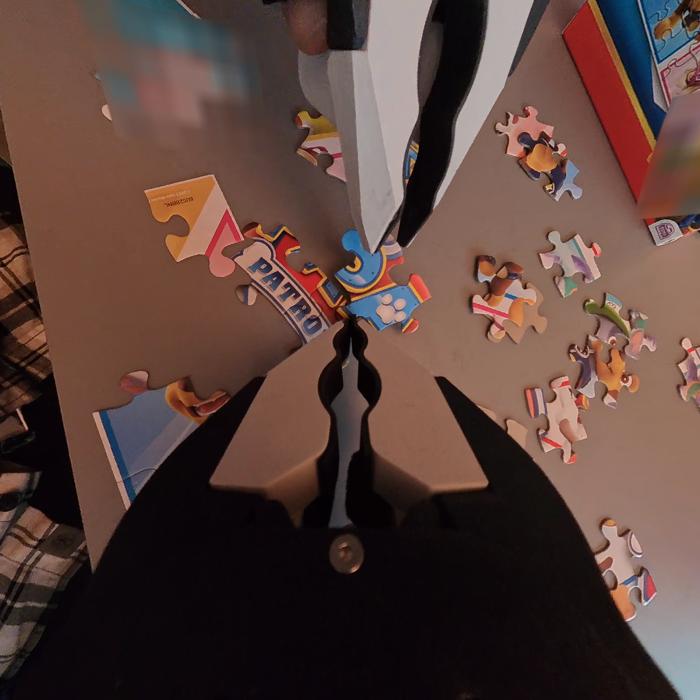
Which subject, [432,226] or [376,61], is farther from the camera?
[432,226]

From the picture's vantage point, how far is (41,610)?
0.671ft

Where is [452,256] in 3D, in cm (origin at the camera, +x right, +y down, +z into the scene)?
(6.2, -5.6, 17.7)

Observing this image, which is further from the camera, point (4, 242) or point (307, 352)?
point (4, 242)

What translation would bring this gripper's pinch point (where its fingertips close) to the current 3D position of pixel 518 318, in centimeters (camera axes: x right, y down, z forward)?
(10.3, -0.5, 2.7)

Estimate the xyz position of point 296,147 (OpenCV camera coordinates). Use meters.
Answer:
(-0.029, -0.113, 0.163)

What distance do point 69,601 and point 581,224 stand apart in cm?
45.5

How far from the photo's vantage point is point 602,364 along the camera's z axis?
190 millimetres

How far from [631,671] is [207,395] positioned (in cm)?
14.3

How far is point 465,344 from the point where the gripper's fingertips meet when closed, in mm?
70

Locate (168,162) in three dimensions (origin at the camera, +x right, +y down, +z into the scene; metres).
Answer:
(-0.090, -0.093, 0.146)

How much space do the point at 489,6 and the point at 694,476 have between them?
286 mm

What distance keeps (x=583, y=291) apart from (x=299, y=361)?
0.668 ft

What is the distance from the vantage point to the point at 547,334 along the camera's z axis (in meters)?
0.185

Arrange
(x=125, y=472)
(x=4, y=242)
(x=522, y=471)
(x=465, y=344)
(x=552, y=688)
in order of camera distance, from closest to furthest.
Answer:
1. (x=552, y=688)
2. (x=522, y=471)
3. (x=125, y=472)
4. (x=465, y=344)
5. (x=4, y=242)

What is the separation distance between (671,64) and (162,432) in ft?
1.163

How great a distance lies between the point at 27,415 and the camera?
21.1 centimetres

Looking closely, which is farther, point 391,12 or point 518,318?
point 518,318

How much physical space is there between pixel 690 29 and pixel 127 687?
1.137 ft

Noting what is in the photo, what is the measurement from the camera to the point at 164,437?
5.08 inches

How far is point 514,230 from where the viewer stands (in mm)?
191

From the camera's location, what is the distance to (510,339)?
17.8 centimetres

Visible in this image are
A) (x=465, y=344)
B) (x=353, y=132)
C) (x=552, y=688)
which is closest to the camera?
(x=552, y=688)

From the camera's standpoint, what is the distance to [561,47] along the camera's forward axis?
224 mm

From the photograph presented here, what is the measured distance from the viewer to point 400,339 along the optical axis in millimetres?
162

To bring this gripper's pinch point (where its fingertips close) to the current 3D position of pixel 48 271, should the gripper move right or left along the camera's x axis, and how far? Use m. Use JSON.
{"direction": "left", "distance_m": 0.131}

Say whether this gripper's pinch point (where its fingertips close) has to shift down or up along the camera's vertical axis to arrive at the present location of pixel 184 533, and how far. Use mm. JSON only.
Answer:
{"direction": "down", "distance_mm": 49}
